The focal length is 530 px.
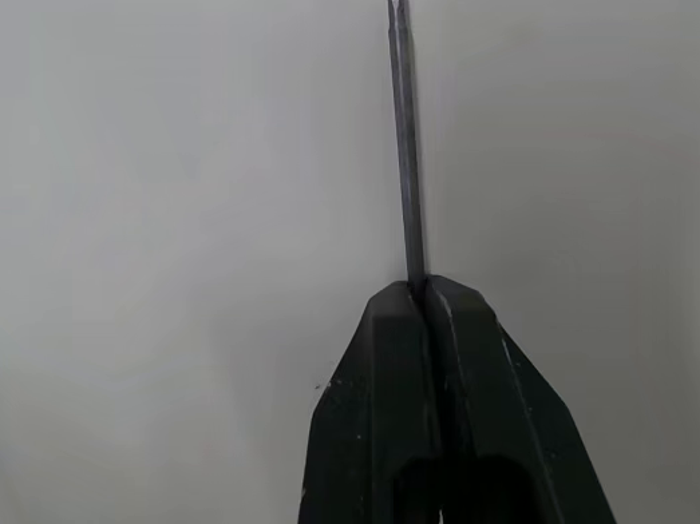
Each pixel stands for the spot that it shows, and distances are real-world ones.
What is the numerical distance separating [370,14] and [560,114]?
0.04m

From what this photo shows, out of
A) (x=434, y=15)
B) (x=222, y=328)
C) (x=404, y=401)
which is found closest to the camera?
(x=404, y=401)

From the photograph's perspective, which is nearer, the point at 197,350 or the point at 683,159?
the point at 683,159

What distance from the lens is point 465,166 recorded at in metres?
0.09

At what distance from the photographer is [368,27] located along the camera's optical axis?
3.50 inches

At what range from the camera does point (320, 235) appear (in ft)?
0.33

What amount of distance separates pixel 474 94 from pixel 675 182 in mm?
37

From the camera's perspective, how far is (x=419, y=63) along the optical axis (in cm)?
8.8

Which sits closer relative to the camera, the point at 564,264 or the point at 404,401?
the point at 404,401

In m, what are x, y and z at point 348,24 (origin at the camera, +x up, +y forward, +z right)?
(0.041, 0.089, 0.000)

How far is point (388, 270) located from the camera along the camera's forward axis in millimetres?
102

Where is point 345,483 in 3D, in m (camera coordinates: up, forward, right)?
(-0.024, 0.058, 0.000)

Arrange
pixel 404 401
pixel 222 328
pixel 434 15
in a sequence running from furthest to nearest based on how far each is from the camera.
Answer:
pixel 222 328, pixel 434 15, pixel 404 401

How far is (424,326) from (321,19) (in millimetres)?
55

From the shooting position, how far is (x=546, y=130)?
0.286 feet

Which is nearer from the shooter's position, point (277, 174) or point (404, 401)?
point (404, 401)

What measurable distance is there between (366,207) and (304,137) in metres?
0.02

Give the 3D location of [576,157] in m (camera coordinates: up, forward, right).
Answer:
(0.018, 0.088, 0.039)

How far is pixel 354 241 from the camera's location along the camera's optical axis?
101 mm

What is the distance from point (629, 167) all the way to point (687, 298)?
27 millimetres

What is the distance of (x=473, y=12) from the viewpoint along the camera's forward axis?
0.08m

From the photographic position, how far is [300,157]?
9.7 cm

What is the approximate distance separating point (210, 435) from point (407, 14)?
9.6 centimetres
